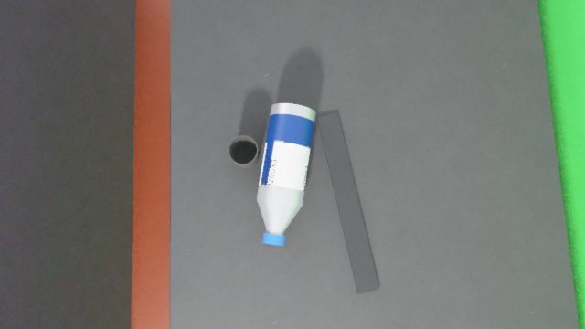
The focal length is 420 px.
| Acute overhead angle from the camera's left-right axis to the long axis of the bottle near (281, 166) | 82 deg |
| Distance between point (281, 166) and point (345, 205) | 12.0 cm |
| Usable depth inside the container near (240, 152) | 4.9 cm |
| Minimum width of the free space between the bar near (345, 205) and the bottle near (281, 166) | 1.3 cm |
